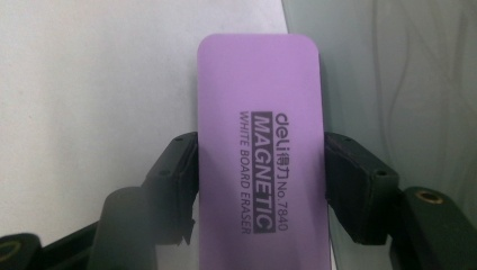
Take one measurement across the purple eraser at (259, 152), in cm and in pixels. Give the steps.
Real size ~ 4.2 cm
Opposite edges: (199, 153), (323, 151)
Size in the image = sqrt((323 - 199)**2 + (153 - 151)**2) = 124 px
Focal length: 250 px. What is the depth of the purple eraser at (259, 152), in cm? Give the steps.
Distance from the camera = focal length * real size / size in the image = 250 * 4.2 / 124 = 8.5 cm
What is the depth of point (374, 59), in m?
0.090
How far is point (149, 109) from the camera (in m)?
0.120
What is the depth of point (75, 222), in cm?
11.3
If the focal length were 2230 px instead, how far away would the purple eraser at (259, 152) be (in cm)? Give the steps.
Distance from the camera = focal length * real size / size in the image = 2230 * 4.2 / 124 = 75.5 cm
